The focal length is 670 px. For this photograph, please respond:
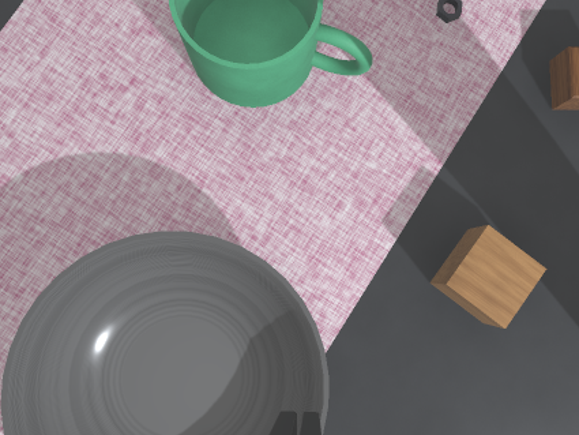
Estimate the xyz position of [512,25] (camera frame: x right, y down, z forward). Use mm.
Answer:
(159, -137, 463)

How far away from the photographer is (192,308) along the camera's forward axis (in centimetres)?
44.0

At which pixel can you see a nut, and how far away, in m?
[451, 2], 0.460 m

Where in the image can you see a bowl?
(155, 382)

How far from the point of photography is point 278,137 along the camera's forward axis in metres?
0.455

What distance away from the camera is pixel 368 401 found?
0.442 meters

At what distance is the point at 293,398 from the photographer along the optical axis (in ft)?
1.367

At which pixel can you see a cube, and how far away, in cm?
[488,276], 40.4 cm

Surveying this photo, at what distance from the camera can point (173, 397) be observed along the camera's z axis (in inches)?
17.20

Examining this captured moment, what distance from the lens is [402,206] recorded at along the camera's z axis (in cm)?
45.2

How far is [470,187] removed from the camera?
45.4cm

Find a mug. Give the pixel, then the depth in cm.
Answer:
(255, 14), 45.7 cm

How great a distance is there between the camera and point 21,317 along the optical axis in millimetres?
444
